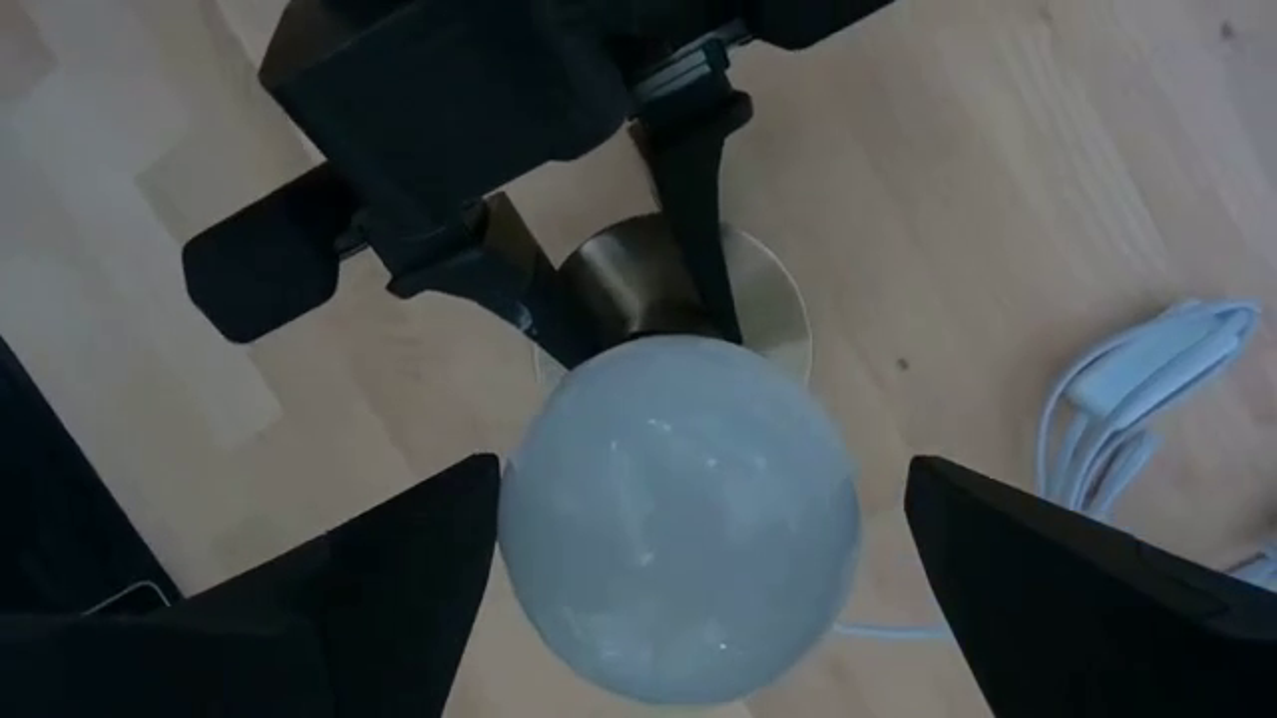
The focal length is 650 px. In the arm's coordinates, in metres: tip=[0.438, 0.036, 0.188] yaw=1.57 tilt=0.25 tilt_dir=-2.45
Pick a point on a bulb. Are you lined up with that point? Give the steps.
Bulb: pixel (679, 515)
Where the gripper would land: (705, 472)
Error right in the image ≈ -0.004 m
Error up in the image ≈ -0.003 m
Image right, in the arm's axes = (cos(yaw), sin(yaw)) = (cos(1.57), sin(1.57)) = (0.001, 1.000)
Image up, in the arm's axes = (-sin(yaw), cos(yaw)) = (-1.000, 0.001)
Move = error right × image right + error up × image up = -0.004 × (0.001, 1.000) + (-0.003) × (-1.000, 0.001) = (0.003, -0.004) m
New position = tip + move = (0.438, 0.036) + (0.003, -0.004) = (0.441, 0.032) m
Length of the move = √(0.003² + (-0.004)²) = 0.005 m
Lined up (within 0.02 m)? 0.005 < 0.02, so yes
